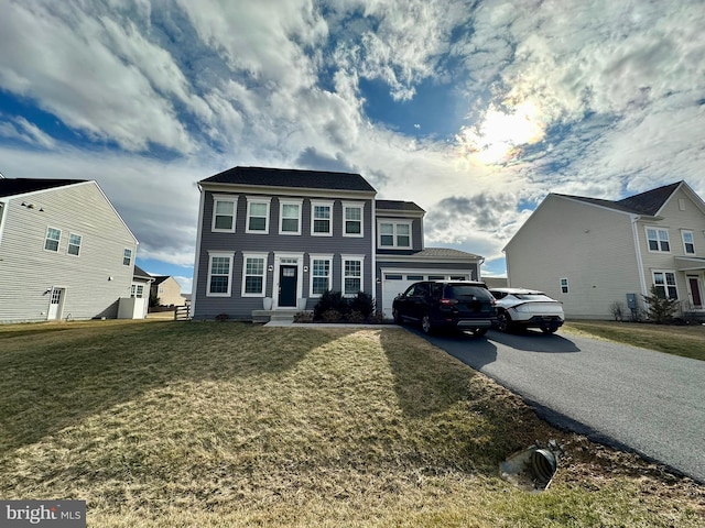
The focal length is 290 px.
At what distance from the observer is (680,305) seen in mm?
17641

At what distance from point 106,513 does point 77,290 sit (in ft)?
72.7

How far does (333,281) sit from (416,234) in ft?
22.2

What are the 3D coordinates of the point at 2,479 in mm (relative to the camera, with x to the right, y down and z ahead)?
(-4387, 2701, 3689)

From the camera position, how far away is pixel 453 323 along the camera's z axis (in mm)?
8750

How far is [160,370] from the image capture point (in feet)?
21.7

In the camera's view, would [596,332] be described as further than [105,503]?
Yes

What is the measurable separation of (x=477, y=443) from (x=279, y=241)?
13108 millimetres

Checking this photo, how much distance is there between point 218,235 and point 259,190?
123 inches

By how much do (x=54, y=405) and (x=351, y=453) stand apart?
5.47 m

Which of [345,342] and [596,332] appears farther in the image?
[596,332]

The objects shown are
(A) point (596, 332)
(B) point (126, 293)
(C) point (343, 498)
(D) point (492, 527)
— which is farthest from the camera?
(B) point (126, 293)

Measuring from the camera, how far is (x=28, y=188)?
1758cm

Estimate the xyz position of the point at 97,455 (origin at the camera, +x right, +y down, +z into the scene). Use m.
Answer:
(-3.54, 2.67, 4.08)

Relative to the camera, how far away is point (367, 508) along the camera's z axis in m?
3.18

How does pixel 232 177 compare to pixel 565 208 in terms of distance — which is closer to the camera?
pixel 232 177

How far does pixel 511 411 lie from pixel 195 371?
632 cm

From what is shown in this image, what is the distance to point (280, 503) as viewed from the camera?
10.8ft

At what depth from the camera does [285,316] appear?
42.2 ft

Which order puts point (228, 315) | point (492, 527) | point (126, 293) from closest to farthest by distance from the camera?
point (492, 527) → point (228, 315) → point (126, 293)

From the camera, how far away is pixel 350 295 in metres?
15.5

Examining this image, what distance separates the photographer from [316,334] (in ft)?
30.4

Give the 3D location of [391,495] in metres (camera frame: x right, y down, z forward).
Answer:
(0.45, 2.67, 3.39)
